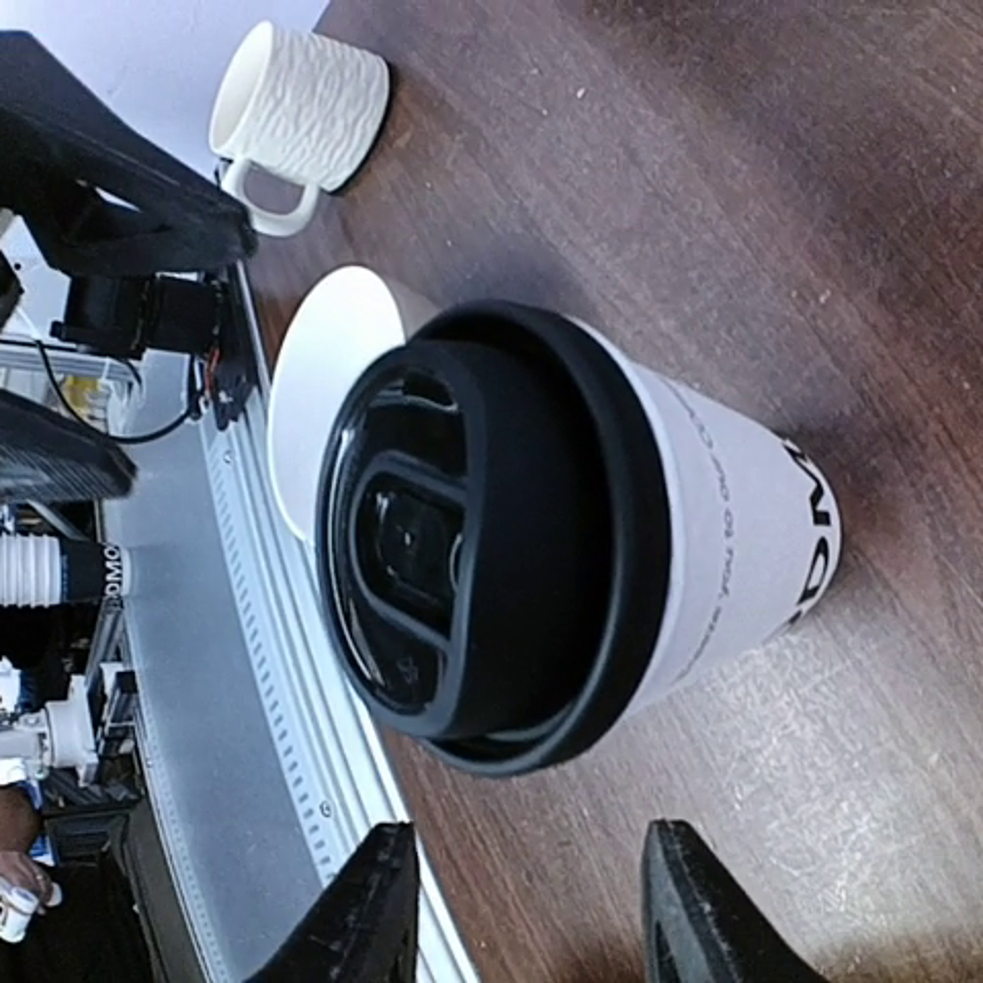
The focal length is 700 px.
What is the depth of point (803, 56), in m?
0.19
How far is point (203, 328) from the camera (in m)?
0.52
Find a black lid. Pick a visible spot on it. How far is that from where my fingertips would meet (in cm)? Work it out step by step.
Where the fingertips would meet: at (528, 858), depth ≈ 9.2 cm
Black lid: at (496, 531), depth ≈ 9.4 cm
Forward = object depth − fingertip depth = 9.4 − 9.2 = 0.2 cm
Right of the fingertips ≈ -0.5 cm
Down from the fingertips ≈ -4.8 cm
Straight-line distance = √(forward² + right² + down²) = √(0.2² + (-0.5)² + (-4.8)²) = 4.8 cm
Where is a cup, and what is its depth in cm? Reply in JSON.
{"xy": [306, 97], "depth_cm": 34.8}
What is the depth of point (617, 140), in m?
0.25
